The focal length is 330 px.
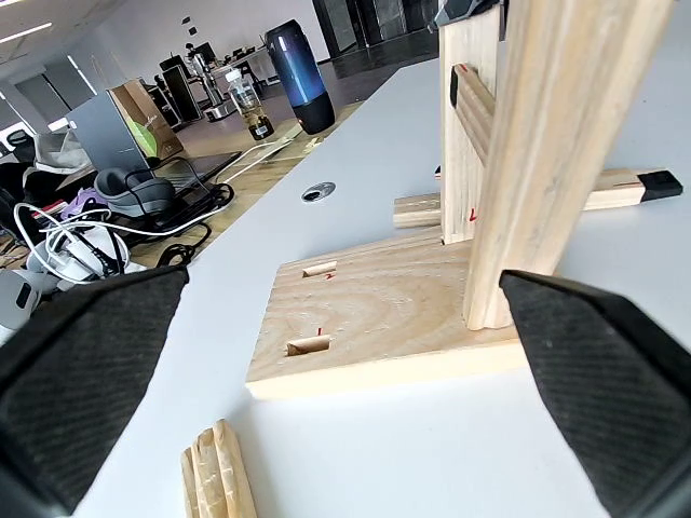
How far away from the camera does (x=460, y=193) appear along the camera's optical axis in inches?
9.58

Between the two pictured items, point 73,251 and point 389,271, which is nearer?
point 389,271

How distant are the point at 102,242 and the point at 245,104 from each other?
0.561 meters

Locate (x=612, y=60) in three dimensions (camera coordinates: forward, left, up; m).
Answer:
(0.091, -0.076, 0.058)

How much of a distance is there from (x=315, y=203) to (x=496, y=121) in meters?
0.379

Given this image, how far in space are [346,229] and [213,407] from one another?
237 mm

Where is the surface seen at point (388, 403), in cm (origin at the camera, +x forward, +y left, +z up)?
(21.9, -3.0, -9.1)

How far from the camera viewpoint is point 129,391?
0.068m

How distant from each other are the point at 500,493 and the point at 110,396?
183mm

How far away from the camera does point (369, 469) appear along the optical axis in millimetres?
193

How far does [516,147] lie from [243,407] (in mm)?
251

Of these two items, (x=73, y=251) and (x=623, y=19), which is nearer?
(x=623, y=19)

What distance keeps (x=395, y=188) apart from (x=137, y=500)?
40.2 cm

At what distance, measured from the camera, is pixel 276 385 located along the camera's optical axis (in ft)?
0.768

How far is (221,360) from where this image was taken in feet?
0.997

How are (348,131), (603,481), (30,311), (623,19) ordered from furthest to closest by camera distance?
(348,131) → (30,311) → (623,19) → (603,481)

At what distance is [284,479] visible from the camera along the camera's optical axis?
20.6cm

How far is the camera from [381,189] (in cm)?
44.7

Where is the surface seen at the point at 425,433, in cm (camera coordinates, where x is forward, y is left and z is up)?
(19.7, -5.0, -10.0)

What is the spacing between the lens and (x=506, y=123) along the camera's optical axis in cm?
11.3

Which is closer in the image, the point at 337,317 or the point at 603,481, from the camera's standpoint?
the point at 603,481

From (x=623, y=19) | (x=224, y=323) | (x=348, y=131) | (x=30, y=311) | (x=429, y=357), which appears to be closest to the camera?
(x=623, y=19)

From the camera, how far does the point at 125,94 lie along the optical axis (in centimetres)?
110.8
